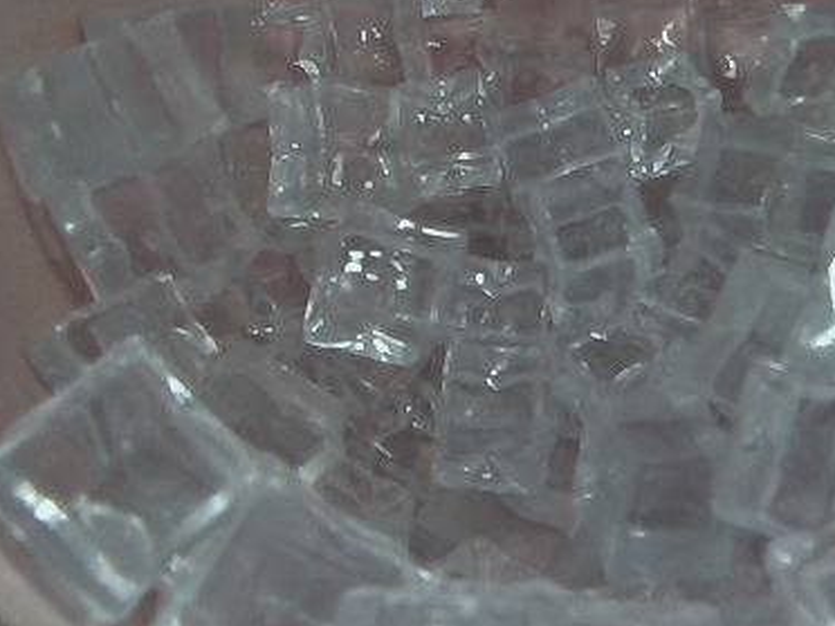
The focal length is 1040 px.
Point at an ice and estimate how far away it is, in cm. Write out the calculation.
Position in the image: (113, 431)
Endpoints: (30, 555), (191, 399)
Size in pixels = √((191 − 30)² + (555 − 399)²) = 224 px
Real size ≈ 2.6 cm
Distance from the camera = focal length × real size ÷ size in pixels = 1040 × 2.6 ÷ 224 = 12.1 cm
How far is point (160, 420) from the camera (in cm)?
12.7
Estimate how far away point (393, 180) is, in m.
0.199
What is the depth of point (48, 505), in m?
0.113
